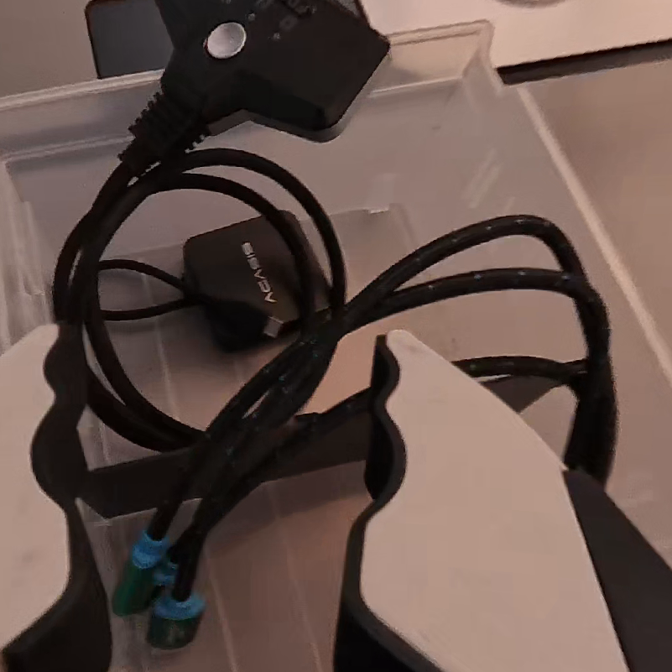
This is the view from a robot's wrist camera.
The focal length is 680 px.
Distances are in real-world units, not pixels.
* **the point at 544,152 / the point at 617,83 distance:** 20.2cm
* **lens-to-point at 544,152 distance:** 27.8cm
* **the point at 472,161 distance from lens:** 31.6cm
